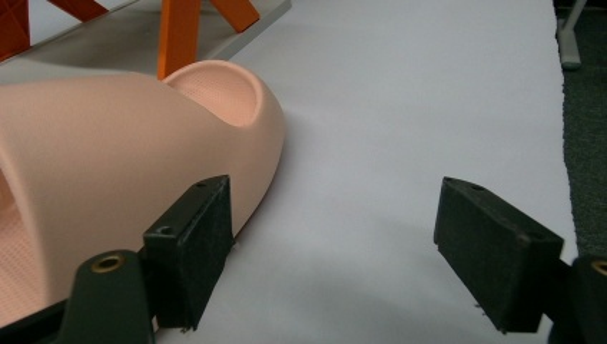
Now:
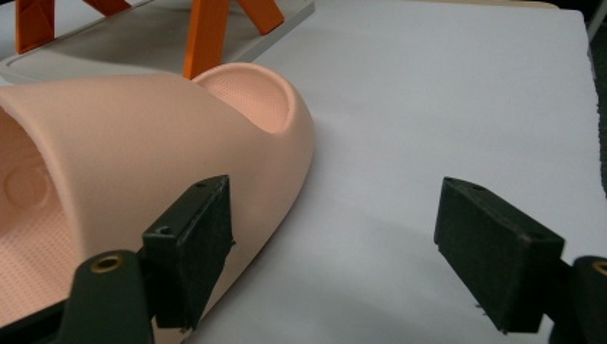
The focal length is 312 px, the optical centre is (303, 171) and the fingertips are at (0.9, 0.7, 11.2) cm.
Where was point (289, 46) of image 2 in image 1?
[266, 43]
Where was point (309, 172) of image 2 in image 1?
[280, 164]
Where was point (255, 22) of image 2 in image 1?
[229, 20]
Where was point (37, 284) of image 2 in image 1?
[10, 288]
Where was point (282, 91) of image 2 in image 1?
[251, 86]
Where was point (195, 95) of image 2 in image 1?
[160, 93]
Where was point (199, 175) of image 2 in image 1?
[161, 170]
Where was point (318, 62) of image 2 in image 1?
[294, 57]
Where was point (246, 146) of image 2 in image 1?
[212, 141]
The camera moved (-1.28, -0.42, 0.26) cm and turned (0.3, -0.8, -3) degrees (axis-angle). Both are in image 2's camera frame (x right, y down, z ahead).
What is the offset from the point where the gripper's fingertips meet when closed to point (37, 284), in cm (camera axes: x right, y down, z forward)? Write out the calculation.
In image 1: (10, 288)
Lens distortion: small
With the camera's turn undone = (10, 288) rotated by (-0.3, 0.8, 3) degrees = (12, 273)
Parallax in x = 12 - 37 = -25 px
Pixels from centre = 12 - 303 = -291 px
Depth = (focal length × move right - pixels from centre × move ahead) / parallax = (312 × (-1.28) - (-291) × 0.26) / (-25) = (-399.36 - (-75.66)) / (-25) = -323.7 / (-25) = 12.9 cm
Right of the camera = (x - centre x) × depth / focal length = (37 - 303) × 12.9 / 312 = -11.0 cm
Down from the camera = (y - centre y) × depth / focal length = (284 - 171) × 12.9 / 312 = 4.7 cm
Offset = (right, down, depth) - fingertips = (-11.0, 4.7, 12.9) - (0.9, 0.7, 11.2) = (-11.9, 4.0, 1.7) cm
Between the fingers? no
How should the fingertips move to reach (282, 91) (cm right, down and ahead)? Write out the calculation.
In image 1: (251, 86)
Lens distortion: small
With the camera's turn undone = (251, 86) rotated by (-0.3, 0.8, 3) degrees = (260, 85)
Parallax in x = 260 - 282 = -22 px
Pixels from centre = 260 - 303 = -43 px
Depth = (focal length × move right - pixels from centre × move ahead) / parallax = (312 × (-1.28) - (-43) × 0.26) / (-22) = (-399.36 - (-11.18)) / (-22) = -388.18 / (-22) = 17.6 cm
Right of the camera = (x - centre x) × depth / focal length = (282 - 303) × 17.6 / 312 = -1.2 cm
Down from the camera = (y - centre y) × depth / focal length = (91 - 171) × 17.6 / 312 = -4.5 cm
Offset = (right, down, depth) - fingertips = (-1.2, -4.5, 17.6) - (0.9, 0.7, 11.2) = (-2.1, -5.2, 6.4) cm
Between the fingers? no
